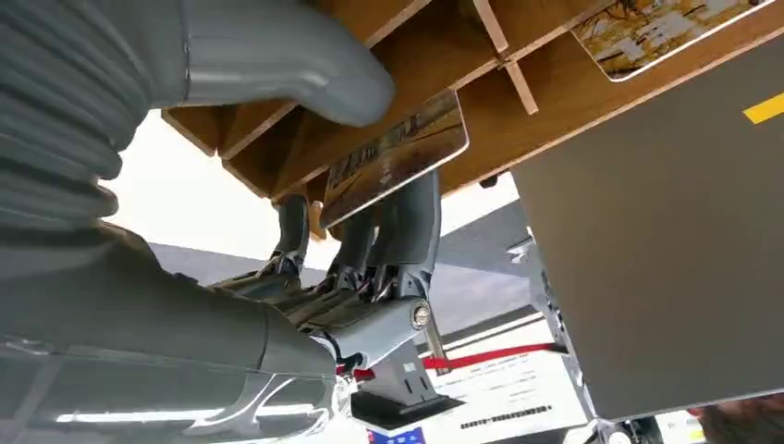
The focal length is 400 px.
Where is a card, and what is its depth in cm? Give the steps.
Location: (398, 157)
Endpoints: (324, 195), (463, 116)
Size in the image = sqrt((463 - 324)^2 + (195 - 116)^2) = 160 px
Real size ≈ 5.4 cm
Distance from the camera = focal length * real size / size in the image = 400 * 5.4 / 160 = 13.5 cm
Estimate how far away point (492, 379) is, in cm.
616.9
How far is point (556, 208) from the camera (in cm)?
28.6
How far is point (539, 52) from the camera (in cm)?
14.9
